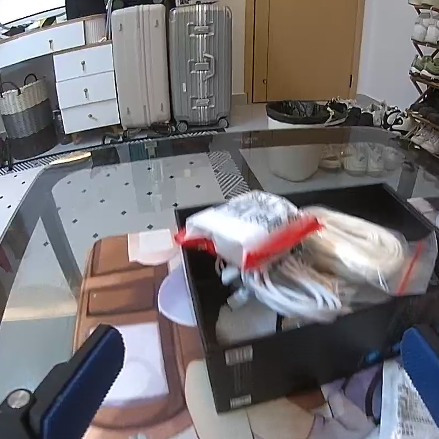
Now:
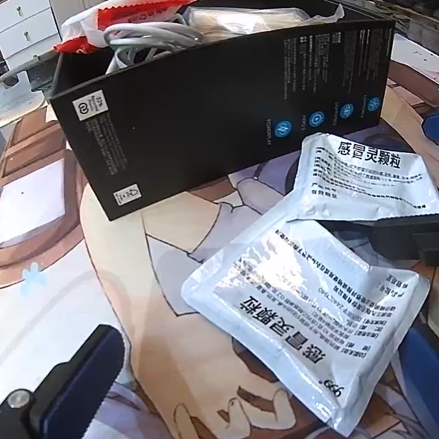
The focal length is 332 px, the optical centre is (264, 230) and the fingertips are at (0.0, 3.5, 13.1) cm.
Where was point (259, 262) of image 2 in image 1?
out of view
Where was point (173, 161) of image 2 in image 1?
[282, 380]
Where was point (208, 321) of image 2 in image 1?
out of view
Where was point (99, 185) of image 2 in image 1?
[218, 391]
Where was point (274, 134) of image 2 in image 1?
[365, 360]
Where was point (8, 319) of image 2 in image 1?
out of view
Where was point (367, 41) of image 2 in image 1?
out of view
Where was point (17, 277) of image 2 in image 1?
out of view
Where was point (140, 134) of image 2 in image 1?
[265, 366]
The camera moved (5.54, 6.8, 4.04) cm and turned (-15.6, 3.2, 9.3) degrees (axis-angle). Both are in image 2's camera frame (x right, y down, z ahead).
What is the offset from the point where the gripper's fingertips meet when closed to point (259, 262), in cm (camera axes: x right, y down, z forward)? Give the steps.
Same point in image 1: out of view, so can't triangulate
Depth by eye ~ 12.4 cm
Right of the camera = (x - centre x) * depth / focal length = (259 - 264) * 12.4 / 332 = -0.2 cm
Down from the camera = (y - centre y) * depth / focal length = (262 - 230) * 12.4 / 332 = 1.2 cm
From the fingertips = (right, down, depth) - fingertips = (-0.2, 1.2, 12.4) - (0.0, 3.5, 13.1) = (-0.2, -2.3, -0.7) cm
If I closed now, would that point be between the fingertips? no
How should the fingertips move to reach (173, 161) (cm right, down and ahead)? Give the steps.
Same point in image 1: (282, 380)
Lens distortion: too large to triangulate
Depth by eye ~ 15.3 cm
Right of the camera ~ -4.3 cm
Down from the camera ~ -3.3 cm
From the fingertips = (right, down, depth) - fingertips = (-4.3, -3.3, 15.3) - (0.0, 3.5, 13.1) = (-4.3, -6.8, 2.2) cm
If I closed now, would that point be between the fingertips? no
